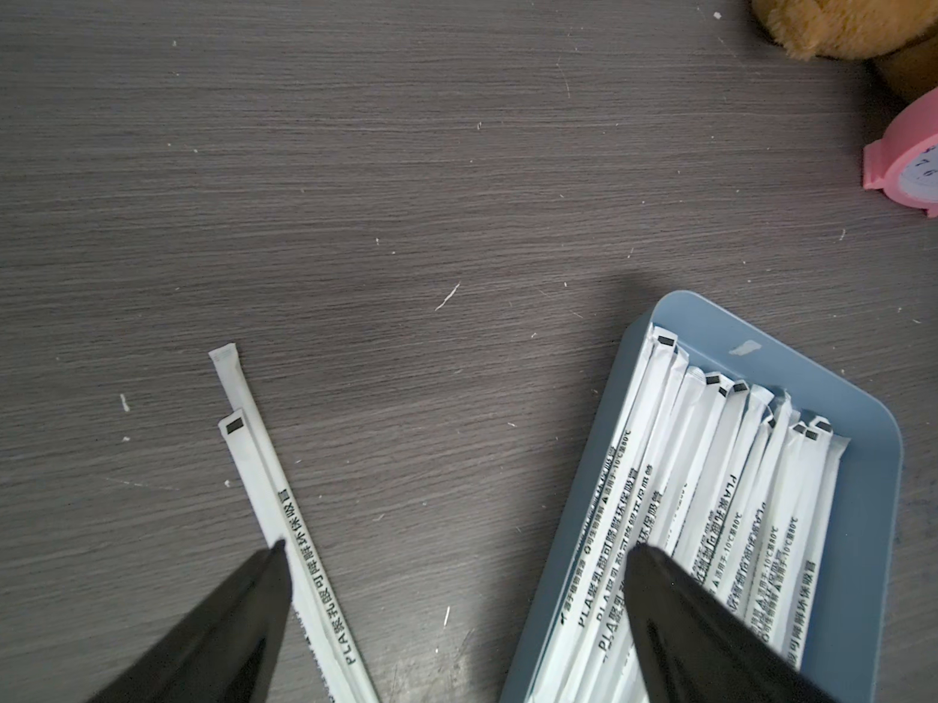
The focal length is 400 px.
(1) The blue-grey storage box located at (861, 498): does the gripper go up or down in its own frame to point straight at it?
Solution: Down
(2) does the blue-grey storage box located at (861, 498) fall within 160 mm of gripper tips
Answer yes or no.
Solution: No
